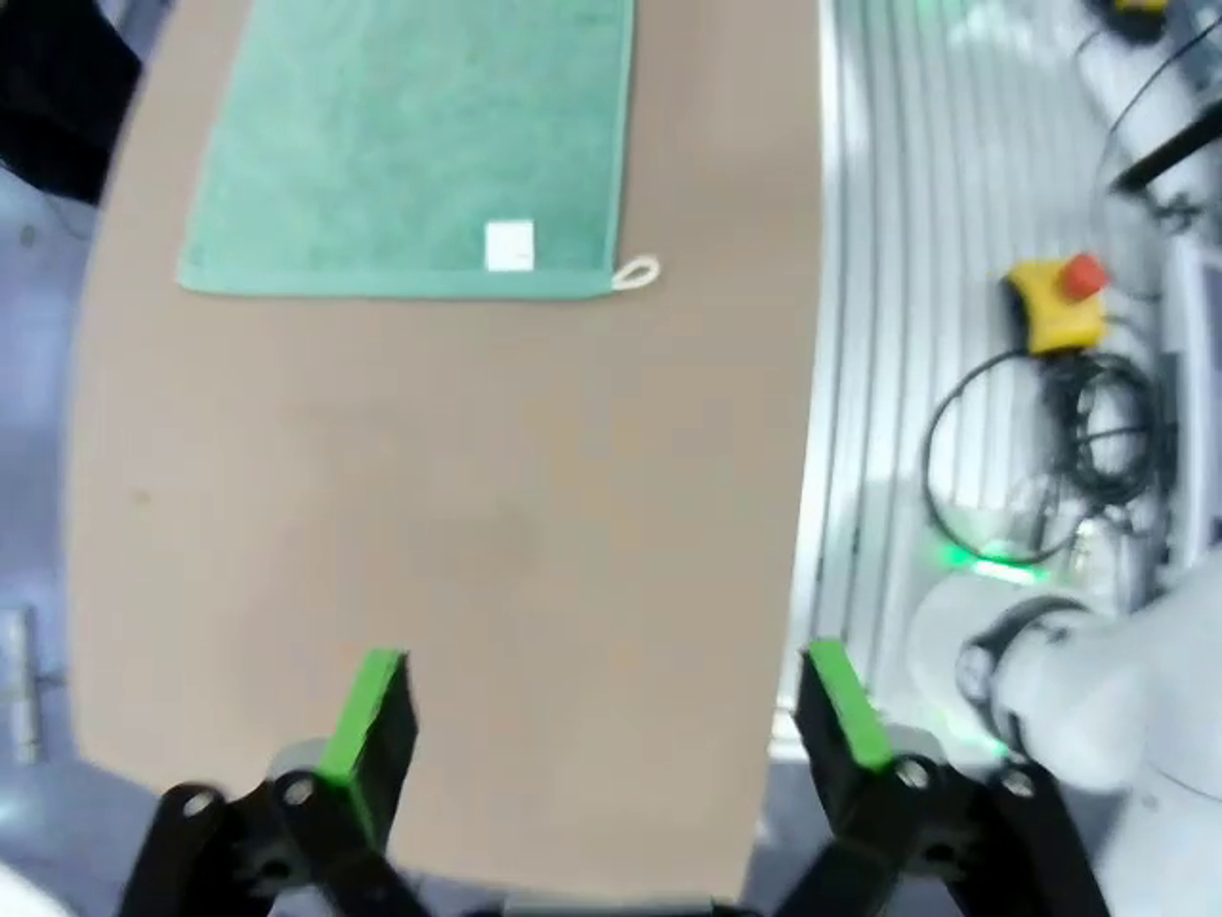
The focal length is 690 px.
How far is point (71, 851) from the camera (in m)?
1.415
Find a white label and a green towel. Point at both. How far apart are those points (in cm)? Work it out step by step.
White label: at (510, 237), depth ≈ 44.3 cm
Green towel: at (409, 148), depth ≈ 44.9 cm
Offset in the image plane ≈ 11.0 cm
Depth offset = 44.9 - 44.3 = 0.6 cm
Straight-line distance = √(offset in the image plane² + depth offset²) = √(11.0² + 0.6²) = 11.0 cm
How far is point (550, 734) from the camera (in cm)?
44.7
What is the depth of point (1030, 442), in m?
0.554
